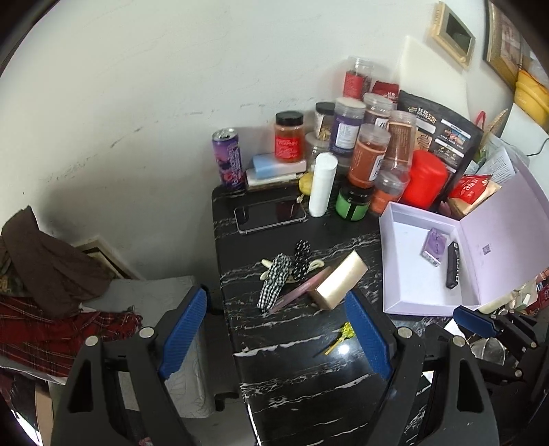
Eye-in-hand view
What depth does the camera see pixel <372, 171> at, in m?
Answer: 0.354 meters
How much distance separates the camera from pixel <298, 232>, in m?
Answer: 0.425 meters
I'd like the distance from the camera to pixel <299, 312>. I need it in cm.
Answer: 32.8 centimeters
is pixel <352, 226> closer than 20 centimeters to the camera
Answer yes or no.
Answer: no
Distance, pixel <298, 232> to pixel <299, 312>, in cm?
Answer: 16.4 centimeters
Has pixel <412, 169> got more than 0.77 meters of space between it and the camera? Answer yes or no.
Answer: no
